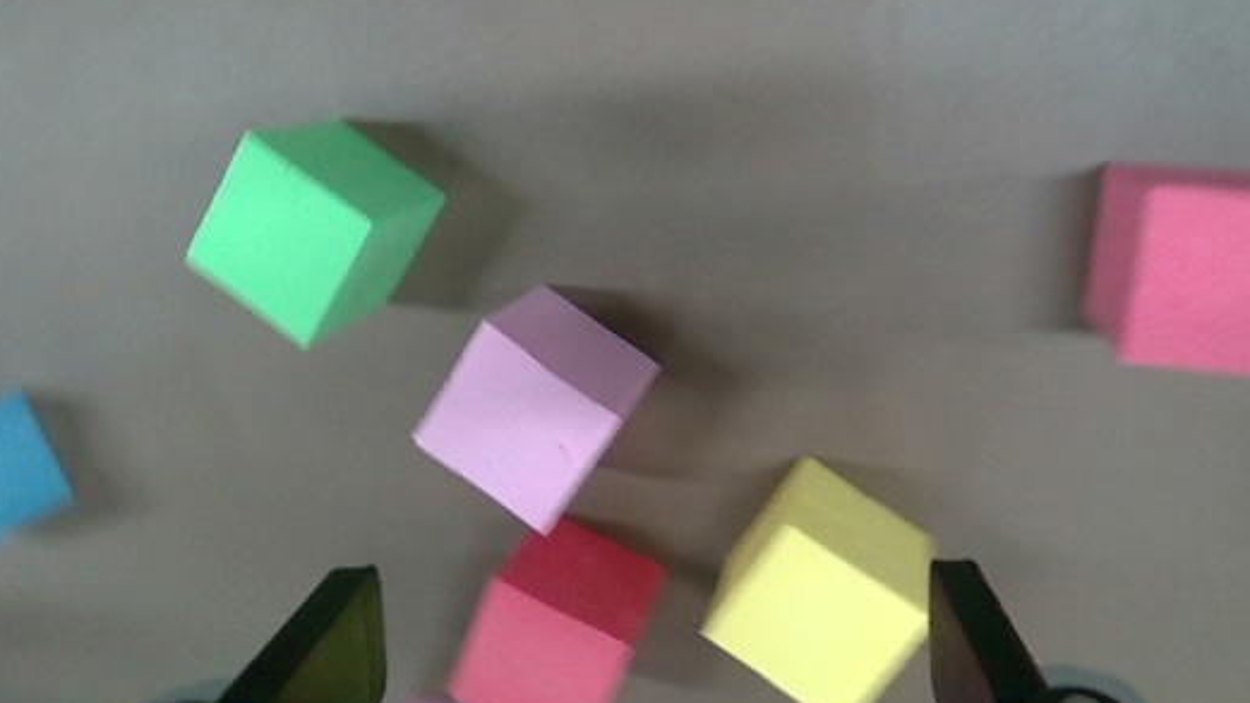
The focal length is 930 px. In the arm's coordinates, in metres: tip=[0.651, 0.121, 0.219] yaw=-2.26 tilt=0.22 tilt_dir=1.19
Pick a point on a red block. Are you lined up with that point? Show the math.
Red block: at (560, 620)
Where the gripper would land: (798, 290)
Error right in the picture ≈ -0.087 m
Error up in the picture ≈ -0.124 m
Picture right, in the arm's axes = (cos(yaw), sin(yaw)) = (cos(-2.26), sin(-2.26)) = (-0.636, -0.772)
Picture up, in the arm's axes = (-sin(yaw), cos(yaw)) = (0.772, -0.636)
Move = error right × picture right + error up × picture up = -0.087 × (-0.636, -0.772) + (-0.124) × (0.772, -0.636) = (-0.040, 0.146) m
New position = tip + move = (0.651, 0.121) + (-0.040, 0.146) = (0.611, 0.267) m
Distance to move = √((-0.040)² + 0.146²) = 0.151 m
Lined up (within 0.02 m)? 0.151 ≥ 0.02, so no
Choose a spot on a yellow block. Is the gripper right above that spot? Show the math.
Yellow block: at (821, 584)
Where the gripper would land: (798, 290)
Error right in the picture ≈ 0.016 m
Error up in the picture ≈ -0.096 m
Picture right, in the arm's axes = (cos(yaw), sin(yaw)) = (cos(-2.26), sin(-2.26)) = (-0.636, -0.772)
Picture up, in the arm's axes = (-sin(yaw), cos(yaw)) = (0.772, -0.636)
Move = error right × picture right + error up × picture up = 0.016 × (-0.636, -0.772) + (-0.096) × (0.772, -0.636) = (-0.084, 0.049) m
New position = tip + move = (0.651, 0.121) + (-0.084, 0.049) = (0.567, 0.170) m
Distance to move = √((-0.084)² + 0.049²) = 0.097 m
Lined up (within 0.02 m)? 0.097 ≥ 0.02, so no
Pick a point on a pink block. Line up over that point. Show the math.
Pink block: at (545, 382)
Where the gripper would land: (798, 290)
Error right in the picture ≈ -0.088 m
Error up in the picture ≈ -0.024 m
Picture right, in the arm's axes = (cos(yaw), sin(yaw)) = (cos(-2.26), sin(-2.26)) = (-0.636, -0.772)
Picture up, in the arm's axes = (-sin(yaw), cos(yaw)) = (0.772, -0.636)
Move = error right × picture right + error up × picture up = -0.088 × (-0.636, -0.772) + (-0.024) × (0.772, -0.636) = (0.037, 0.083) m
New position = tip + move = (0.651, 0.121) + (0.037, 0.083) = (0.688, 0.204) m
Distance to move = √(0.037² + 0.083²) = 0.091 m
Lined up before moving (within 0.02 m)? 0.091 ≥ 0.02, so no
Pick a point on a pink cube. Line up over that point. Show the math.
Pink cube: at (1217, 262)
Where the gripper would land: (798, 290)
Error right in the picture ≈ 0.138 m
Error up in the picture ≈ 0.027 m
Picture right, in the arm's axes = (cos(yaw), sin(yaw)) = (cos(-2.26), sin(-2.26)) = (-0.636, -0.772)
Picture up, in the arm's axes = (-sin(yaw), cos(yaw)) = (0.772, -0.636)
Move = error right × picture right + error up × picture up = 0.138 × (-0.636, -0.772) + 0.027 × (0.772, -0.636) = (-0.067, -0.124) m
New position = tip + move = (0.651, 0.121) + (-0.067, -0.124) = (0.584, -0.003) m
Distance to move = √((-0.067)² + (-0.124)²) = 0.141 m
Lined up before moving (within 0.02 m)? 0.141 ≥ 0.02, so no
